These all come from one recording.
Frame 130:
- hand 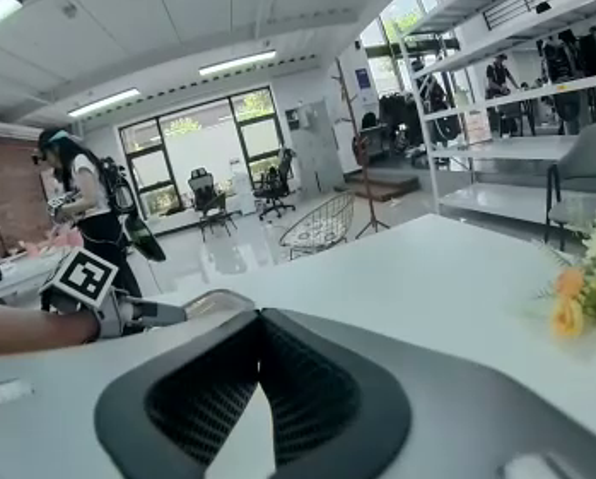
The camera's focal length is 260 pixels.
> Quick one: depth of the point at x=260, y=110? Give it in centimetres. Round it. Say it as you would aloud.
Four hundred twenty-six centimetres.
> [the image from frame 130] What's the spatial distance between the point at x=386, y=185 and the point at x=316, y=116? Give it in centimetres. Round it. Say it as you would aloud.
One hundred ninety-two centimetres.
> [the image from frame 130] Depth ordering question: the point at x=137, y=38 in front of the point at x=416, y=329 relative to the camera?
No.
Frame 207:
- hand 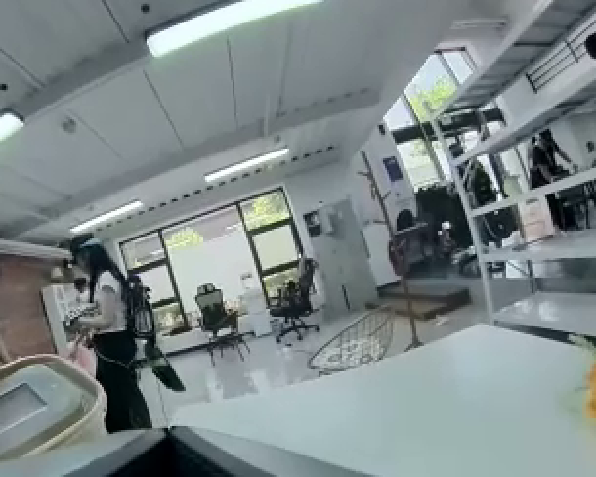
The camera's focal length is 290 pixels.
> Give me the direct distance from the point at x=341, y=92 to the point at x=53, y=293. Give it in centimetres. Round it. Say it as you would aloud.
Five hundred twelve centimetres.
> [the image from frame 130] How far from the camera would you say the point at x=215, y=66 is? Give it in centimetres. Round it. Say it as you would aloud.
Three hundred eight centimetres.
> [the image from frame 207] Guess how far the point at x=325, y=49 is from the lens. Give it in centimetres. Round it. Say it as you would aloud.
Two hundred ninety-six centimetres.
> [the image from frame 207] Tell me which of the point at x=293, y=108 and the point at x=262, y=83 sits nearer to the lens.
The point at x=262, y=83.
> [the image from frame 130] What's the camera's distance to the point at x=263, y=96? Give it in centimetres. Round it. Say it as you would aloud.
Four hundred twenty-one centimetres.
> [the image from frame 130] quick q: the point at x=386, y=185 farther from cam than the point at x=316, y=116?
No.
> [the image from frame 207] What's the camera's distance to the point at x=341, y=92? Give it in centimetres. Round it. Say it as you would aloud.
Three hundred ninety-four centimetres.
